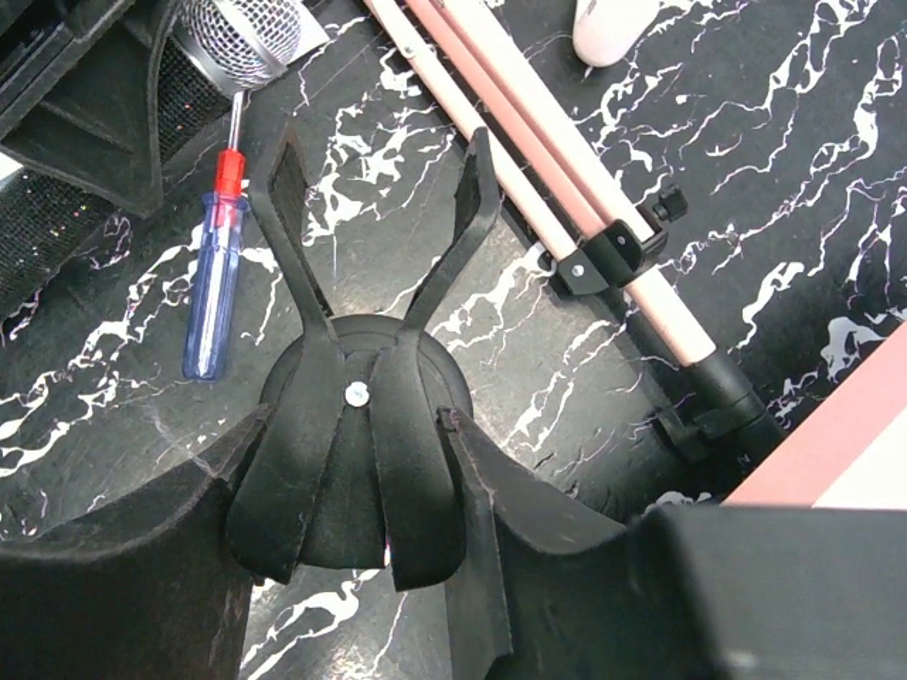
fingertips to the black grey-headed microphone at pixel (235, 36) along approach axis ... 0.16 m
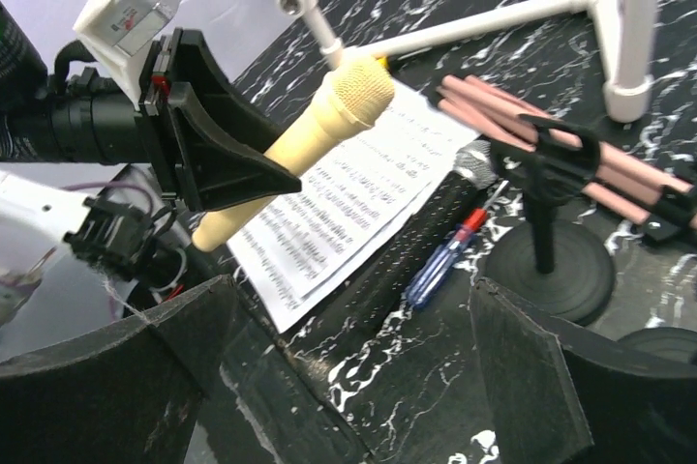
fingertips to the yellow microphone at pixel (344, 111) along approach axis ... 0.17 m
